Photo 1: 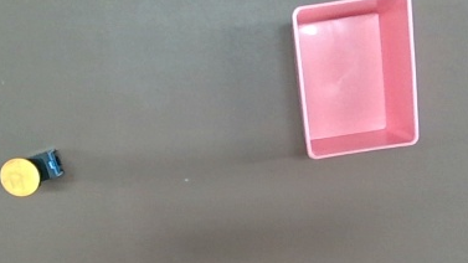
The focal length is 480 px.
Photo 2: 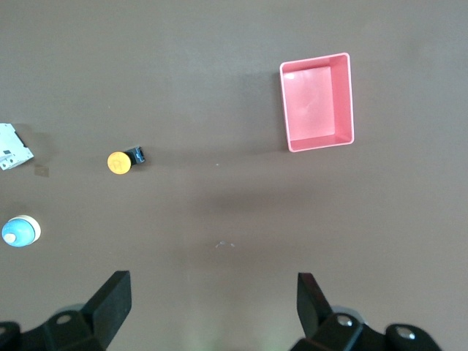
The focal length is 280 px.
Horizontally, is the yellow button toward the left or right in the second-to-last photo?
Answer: left
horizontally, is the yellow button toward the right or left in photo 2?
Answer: left
